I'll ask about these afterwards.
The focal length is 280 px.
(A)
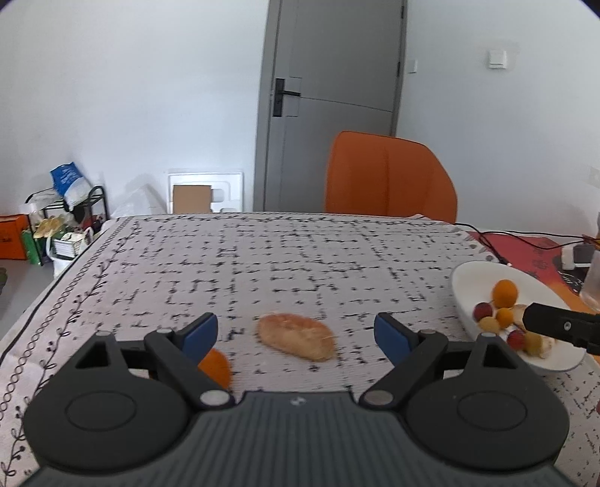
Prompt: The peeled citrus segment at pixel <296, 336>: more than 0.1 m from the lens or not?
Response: Yes.

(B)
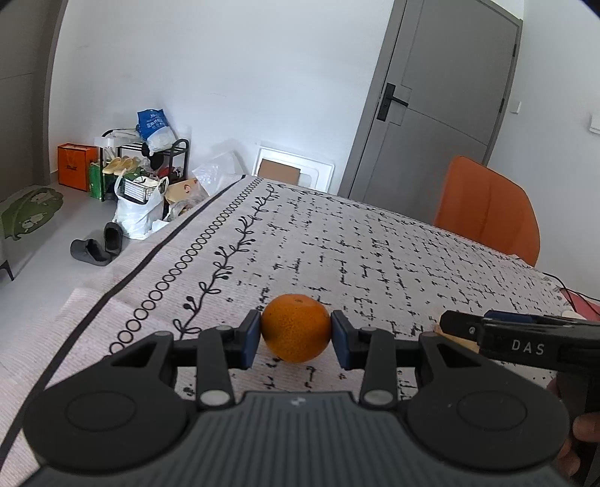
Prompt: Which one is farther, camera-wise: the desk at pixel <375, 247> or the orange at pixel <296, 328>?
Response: The desk.

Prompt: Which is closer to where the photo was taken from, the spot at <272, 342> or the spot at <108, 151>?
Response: The spot at <272, 342>.

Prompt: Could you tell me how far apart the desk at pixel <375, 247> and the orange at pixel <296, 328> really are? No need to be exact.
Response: Around 0.23 m.

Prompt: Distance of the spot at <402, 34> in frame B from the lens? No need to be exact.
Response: Around 1.15 m.

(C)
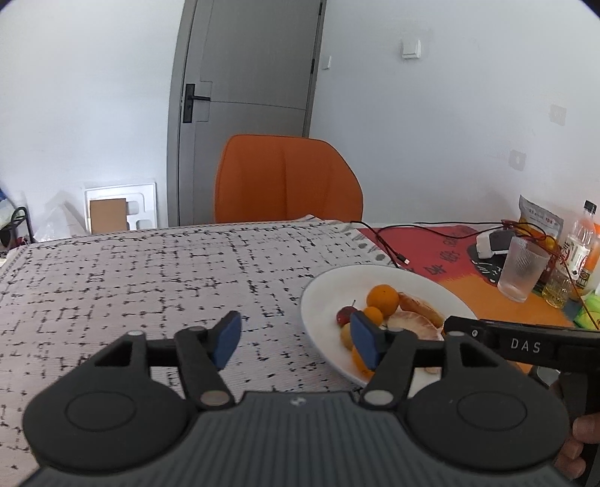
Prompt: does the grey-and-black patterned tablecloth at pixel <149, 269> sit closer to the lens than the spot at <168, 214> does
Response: Yes.

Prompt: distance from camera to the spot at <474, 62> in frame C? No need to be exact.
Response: Around 0.62 m.

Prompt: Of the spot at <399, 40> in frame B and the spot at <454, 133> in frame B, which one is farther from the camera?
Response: The spot at <454, 133> in frame B.

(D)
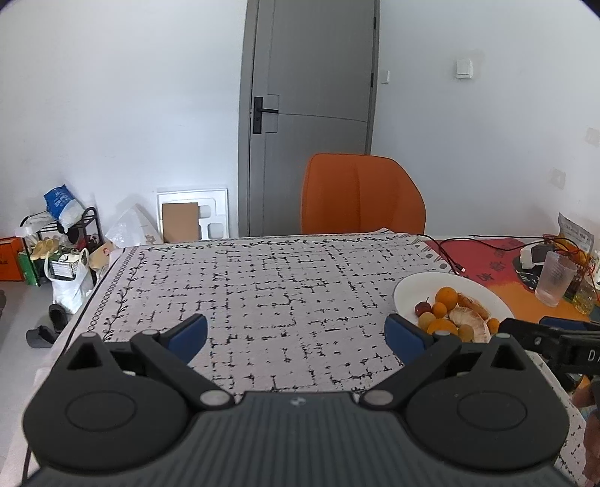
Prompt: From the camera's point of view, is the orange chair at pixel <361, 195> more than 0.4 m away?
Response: Yes.

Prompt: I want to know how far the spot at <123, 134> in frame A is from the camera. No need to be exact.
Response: Around 1.35 m.

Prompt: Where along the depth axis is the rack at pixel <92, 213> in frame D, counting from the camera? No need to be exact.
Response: Around 1.47 m.

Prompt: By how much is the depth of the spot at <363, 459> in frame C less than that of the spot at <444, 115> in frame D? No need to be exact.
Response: 1.01 m.

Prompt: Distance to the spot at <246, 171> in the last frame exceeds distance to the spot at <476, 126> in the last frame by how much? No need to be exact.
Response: Around 0.79 m.

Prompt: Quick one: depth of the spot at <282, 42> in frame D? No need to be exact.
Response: Around 1.35 m.

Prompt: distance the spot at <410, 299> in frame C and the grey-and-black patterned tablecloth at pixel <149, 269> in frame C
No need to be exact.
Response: Around 0.33 m.

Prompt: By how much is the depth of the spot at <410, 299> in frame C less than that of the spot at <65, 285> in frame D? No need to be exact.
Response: 0.90 m.

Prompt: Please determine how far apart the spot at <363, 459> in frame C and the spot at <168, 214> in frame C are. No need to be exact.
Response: Around 1.74 m.

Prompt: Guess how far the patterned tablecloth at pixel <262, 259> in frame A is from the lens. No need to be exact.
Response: Around 0.35 m.

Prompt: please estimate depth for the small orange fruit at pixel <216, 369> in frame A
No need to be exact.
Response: Around 0.17 m.

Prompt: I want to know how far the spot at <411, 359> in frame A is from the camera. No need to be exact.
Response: Around 0.08 m.

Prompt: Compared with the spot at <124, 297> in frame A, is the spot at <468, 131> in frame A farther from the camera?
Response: Yes.

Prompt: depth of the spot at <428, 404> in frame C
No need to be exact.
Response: Around 0.05 m.

